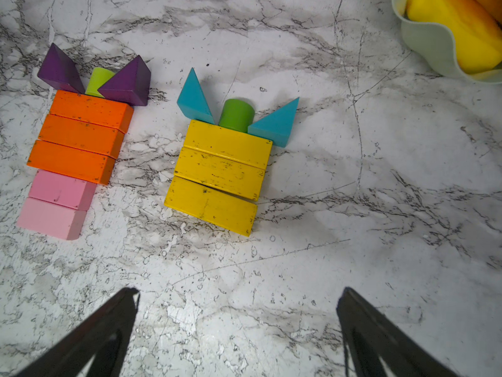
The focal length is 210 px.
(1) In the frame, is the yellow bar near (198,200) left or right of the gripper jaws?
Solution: left
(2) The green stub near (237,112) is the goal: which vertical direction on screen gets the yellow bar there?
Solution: up
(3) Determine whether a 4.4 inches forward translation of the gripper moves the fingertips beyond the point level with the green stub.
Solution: no
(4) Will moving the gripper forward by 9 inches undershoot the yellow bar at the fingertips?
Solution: no
